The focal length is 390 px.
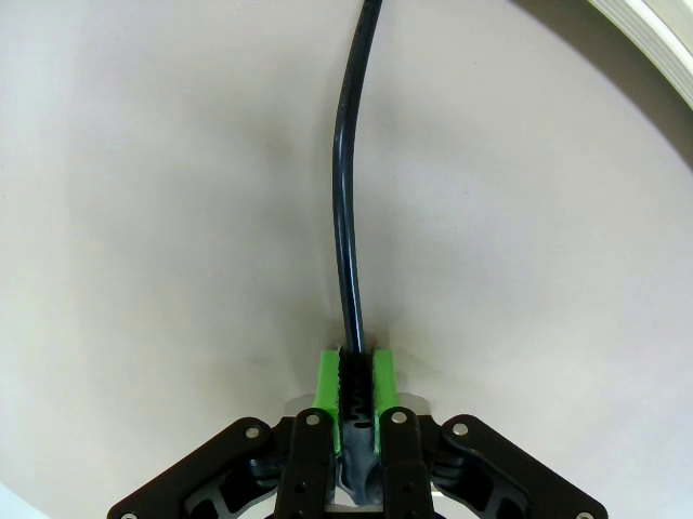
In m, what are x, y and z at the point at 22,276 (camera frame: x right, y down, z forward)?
(-0.154, 0.004, 0.141)

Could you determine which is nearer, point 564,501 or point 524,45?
point 564,501

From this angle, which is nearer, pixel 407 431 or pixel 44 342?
pixel 407 431

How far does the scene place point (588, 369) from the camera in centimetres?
16.5

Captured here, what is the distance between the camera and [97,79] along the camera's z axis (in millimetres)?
123

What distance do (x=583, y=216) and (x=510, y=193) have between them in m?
0.038

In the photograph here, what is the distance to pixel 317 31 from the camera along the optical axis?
0.407ft

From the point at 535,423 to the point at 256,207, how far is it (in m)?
0.165

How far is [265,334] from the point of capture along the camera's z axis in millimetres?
152

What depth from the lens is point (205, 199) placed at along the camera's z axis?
13.8cm

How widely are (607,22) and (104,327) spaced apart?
26.3 centimetres

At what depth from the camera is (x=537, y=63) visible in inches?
5.06

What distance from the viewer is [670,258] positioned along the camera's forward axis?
153 mm

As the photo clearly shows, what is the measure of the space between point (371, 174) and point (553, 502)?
117 millimetres

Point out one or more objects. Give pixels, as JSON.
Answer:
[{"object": "cable", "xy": [347, 195]}]

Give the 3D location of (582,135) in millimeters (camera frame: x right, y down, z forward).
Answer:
(97, -55, 136)

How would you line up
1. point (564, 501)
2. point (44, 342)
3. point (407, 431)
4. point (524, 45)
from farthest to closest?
point (44, 342) > point (524, 45) > point (407, 431) > point (564, 501)

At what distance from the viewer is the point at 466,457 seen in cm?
9.0
